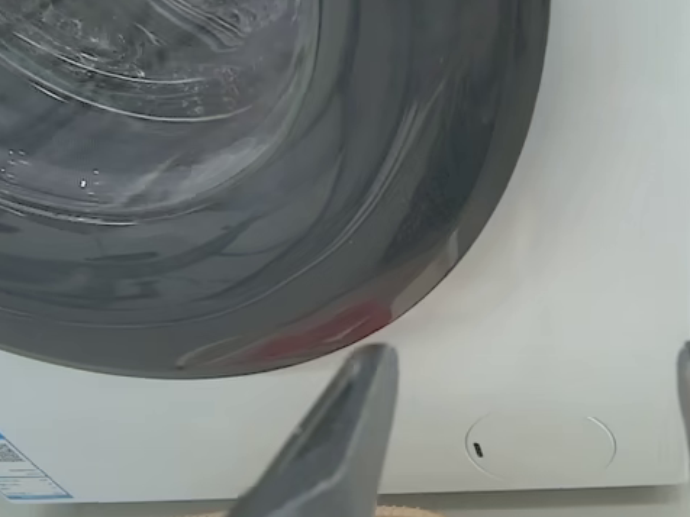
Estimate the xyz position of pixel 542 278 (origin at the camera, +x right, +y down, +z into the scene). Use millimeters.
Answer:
(111, 10, 404)

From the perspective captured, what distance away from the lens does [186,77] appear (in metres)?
0.439

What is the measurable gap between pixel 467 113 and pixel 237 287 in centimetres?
16.8

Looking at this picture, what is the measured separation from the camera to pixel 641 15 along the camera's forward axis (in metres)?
0.303

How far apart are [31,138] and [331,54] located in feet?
0.687

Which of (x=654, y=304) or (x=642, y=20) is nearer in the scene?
(x=642, y=20)

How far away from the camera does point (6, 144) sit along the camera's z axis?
19.07 inches

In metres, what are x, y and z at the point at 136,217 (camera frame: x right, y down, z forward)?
(-0.110, -0.020, 0.450)

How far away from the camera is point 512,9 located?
305 mm

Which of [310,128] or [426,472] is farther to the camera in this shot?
[426,472]

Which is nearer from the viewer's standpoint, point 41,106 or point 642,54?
point 642,54

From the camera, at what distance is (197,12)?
0.419 meters

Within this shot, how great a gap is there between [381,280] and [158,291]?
13.2 cm

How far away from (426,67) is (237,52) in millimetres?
122

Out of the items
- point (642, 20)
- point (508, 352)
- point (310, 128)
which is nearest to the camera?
point (642, 20)

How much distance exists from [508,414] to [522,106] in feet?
0.781

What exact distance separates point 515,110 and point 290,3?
12.0 cm

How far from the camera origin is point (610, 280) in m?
0.392

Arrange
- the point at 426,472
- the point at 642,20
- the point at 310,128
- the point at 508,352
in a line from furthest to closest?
the point at 426,472
the point at 508,352
the point at 310,128
the point at 642,20

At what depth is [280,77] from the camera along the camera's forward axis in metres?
0.390

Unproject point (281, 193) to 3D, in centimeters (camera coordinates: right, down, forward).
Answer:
(-3.0, -3.3, 39.8)

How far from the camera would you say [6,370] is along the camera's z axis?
22.76 inches

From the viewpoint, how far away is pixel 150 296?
1.489ft
